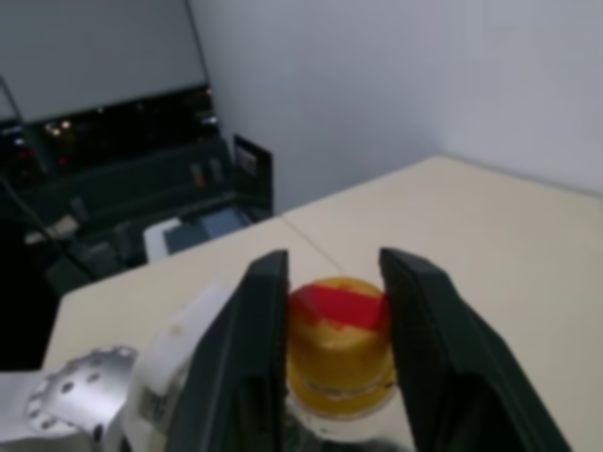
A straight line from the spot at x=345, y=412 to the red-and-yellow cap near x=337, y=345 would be 2.2 centimetres long.
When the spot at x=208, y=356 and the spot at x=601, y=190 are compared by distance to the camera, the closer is the spot at x=208, y=356.
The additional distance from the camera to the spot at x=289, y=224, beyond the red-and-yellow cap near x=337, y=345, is 58.1 centimetres.
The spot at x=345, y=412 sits 9.1 centimetres from the camera.
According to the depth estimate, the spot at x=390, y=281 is 9.1 centimetres from the camera.
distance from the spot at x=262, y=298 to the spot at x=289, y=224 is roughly 59.2 centimetres
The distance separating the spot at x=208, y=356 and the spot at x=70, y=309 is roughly 58.1 centimetres.
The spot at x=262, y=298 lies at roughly 7.1 centimetres from the camera.
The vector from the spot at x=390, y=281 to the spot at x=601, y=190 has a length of 62.3 centimetres.
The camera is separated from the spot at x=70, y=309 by 53.9 centimetres.
